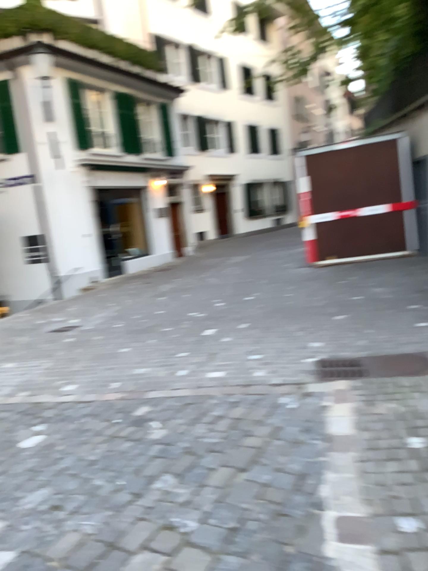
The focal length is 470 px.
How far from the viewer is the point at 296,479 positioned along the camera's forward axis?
7.93 feet

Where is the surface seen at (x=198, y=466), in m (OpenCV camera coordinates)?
(-0.08, 1.05, 2.66)

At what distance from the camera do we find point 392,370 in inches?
148

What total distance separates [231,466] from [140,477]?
51cm

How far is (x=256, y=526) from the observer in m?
2.10

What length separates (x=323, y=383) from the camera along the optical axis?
3678 millimetres

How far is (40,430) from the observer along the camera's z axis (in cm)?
345

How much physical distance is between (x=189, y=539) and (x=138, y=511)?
1.17ft

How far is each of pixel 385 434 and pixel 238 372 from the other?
1.62 m

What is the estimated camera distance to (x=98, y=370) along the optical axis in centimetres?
470

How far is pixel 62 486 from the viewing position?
262 centimetres

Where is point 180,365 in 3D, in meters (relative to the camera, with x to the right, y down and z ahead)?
(-0.31, 0.84, 4.55)

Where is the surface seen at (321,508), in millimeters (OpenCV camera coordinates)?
(498, 1057, 2170)

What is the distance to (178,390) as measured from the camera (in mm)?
3928

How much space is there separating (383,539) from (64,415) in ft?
8.41

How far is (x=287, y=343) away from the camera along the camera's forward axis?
4.77 meters
